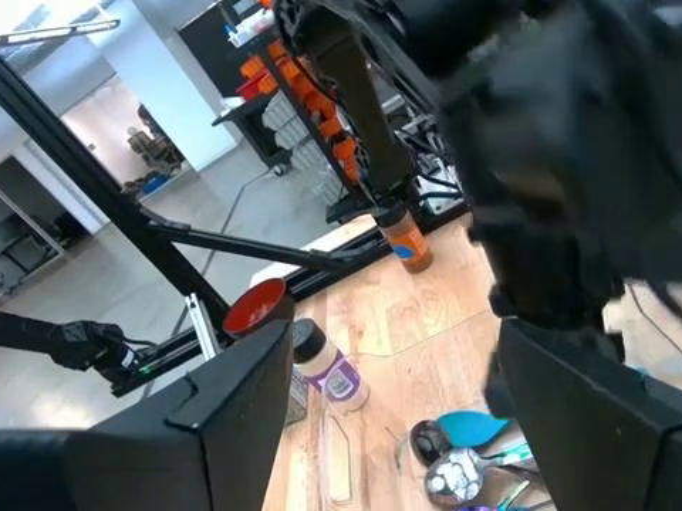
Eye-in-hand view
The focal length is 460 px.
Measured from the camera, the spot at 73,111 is 4891 millimetres away.
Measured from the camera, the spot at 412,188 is 677 millimetres away.
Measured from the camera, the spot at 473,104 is 184 millimetres away.
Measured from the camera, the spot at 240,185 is 4672 millimetres away.
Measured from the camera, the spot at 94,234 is 5390 millimetres away.
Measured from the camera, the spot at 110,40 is 4755 millimetres away.
